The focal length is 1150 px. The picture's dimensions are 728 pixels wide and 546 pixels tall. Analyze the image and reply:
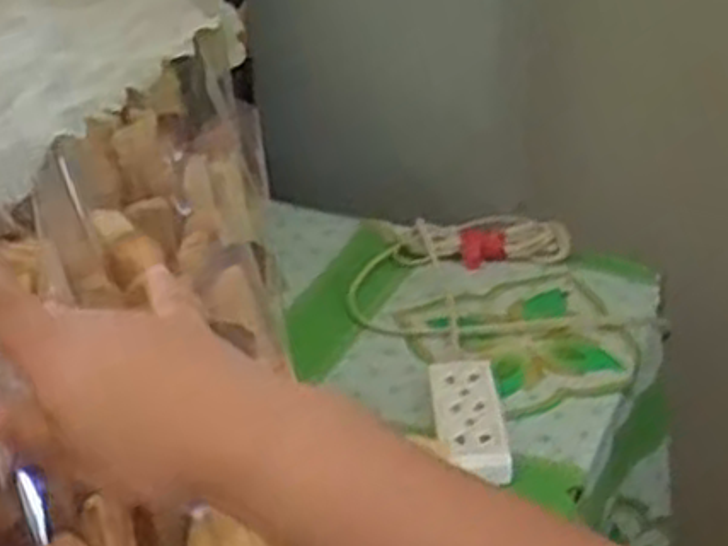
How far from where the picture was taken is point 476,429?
710 millimetres

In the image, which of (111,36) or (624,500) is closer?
(111,36)

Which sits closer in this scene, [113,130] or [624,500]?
[113,130]

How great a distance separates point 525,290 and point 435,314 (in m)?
0.08

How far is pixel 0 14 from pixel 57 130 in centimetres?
15.6

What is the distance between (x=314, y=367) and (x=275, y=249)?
0.451 feet

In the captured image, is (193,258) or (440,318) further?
(440,318)

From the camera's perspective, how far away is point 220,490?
356mm

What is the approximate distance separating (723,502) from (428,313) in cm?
102.6

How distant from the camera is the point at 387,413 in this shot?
0.78 m

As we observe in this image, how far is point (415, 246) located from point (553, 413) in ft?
0.69

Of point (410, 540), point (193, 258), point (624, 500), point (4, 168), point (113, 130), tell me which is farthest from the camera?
point (624, 500)

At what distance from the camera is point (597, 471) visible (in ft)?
2.40

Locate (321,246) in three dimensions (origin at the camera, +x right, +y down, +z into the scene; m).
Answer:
(-0.034, -0.021, 0.925)

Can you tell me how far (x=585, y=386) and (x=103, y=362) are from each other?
45.5cm

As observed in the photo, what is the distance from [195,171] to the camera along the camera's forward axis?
0.78 meters

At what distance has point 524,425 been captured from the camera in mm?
743

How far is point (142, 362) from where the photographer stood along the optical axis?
383mm

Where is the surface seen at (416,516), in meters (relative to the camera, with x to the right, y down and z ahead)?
(0.016, 0.072, 0.341)

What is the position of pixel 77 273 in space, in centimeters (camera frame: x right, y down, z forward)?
(-15.3, 0.1, 62.9)

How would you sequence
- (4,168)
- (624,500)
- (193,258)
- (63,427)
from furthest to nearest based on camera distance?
(624,500), (193,258), (4,168), (63,427)

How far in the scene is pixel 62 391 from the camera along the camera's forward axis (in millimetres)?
385

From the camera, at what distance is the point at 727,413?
162.7 centimetres
